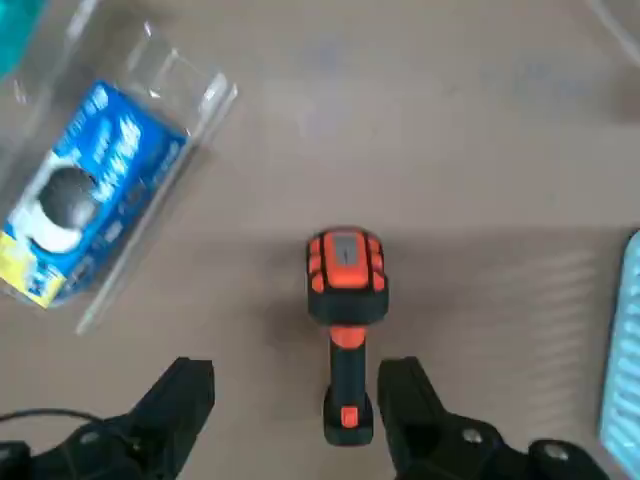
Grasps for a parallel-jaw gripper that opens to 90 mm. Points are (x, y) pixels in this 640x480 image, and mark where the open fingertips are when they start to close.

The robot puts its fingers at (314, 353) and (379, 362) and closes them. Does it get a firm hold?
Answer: Yes

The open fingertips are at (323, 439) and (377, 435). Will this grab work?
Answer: No

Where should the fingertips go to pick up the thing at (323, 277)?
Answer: [[318, 340], [375, 339]]

